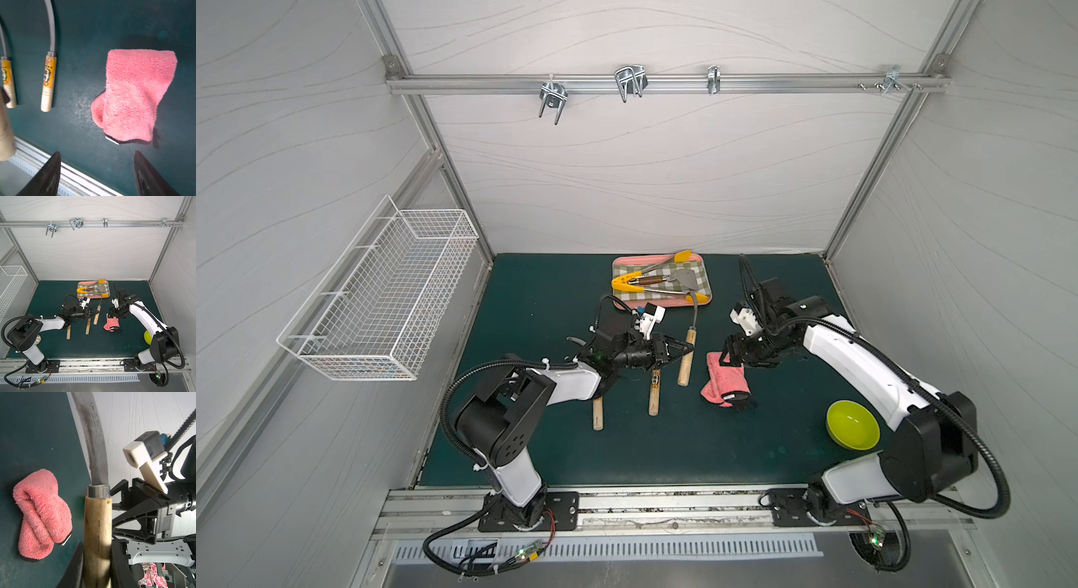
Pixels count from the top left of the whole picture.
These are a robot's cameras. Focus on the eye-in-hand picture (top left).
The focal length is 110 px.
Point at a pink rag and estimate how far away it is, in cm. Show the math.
Location: (135, 95)
Edges: (115, 143), (146, 49)
Size in pixels = √((146 - 115)² + (143 - 49)²) = 99 px
True size ≈ 14.2 cm
Distance = focal length · true size / size in pixels = 110 · 14.2 / 99 = 15.8 cm
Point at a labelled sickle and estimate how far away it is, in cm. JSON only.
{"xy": [48, 76], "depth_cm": 24.7}
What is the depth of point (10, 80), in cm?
30.6
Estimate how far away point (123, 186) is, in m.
0.268
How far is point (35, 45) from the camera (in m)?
0.267
